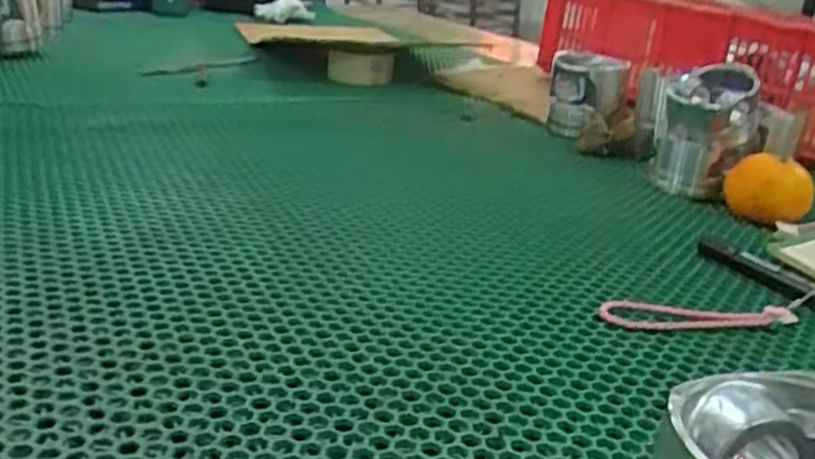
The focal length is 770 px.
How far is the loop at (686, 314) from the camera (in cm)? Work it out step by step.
Edge pixels: (596, 314), (798, 320)
Physical size ≈ 13.1 cm
Size in the image = sqrt((798 - 596)^2 + (320 - 314)^2) = 202 px
Distance from the camera = focal length * physical size / size in the image = 770 * 13.1 / 202 = 49.9 cm
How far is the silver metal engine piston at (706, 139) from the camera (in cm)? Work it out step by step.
Edge pixels: (706, 65), (706, 199)
Physical size ≈ 13.6 cm
Size in the image = 199 - 65 = 134 px
Distance from the camera = focal length * physical size / size in the image = 770 * 13.6 / 134 = 78.1 cm
